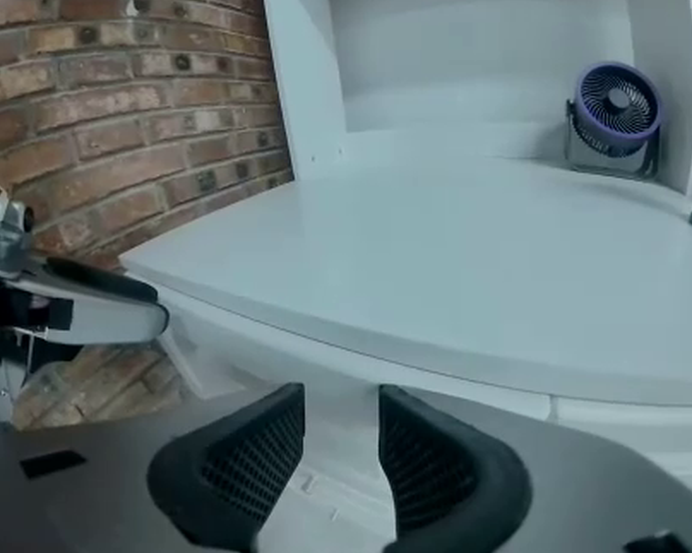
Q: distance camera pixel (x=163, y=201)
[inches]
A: I'd estimate 15.5 inches.
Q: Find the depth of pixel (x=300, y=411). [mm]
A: Depth: 99 millimetres.
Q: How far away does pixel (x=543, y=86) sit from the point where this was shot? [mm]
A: Looks like 435 millimetres.
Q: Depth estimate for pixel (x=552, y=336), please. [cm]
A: Around 8.8 centimetres.
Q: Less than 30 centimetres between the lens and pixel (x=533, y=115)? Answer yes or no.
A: No.
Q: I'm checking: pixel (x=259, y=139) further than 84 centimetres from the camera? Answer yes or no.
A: No.
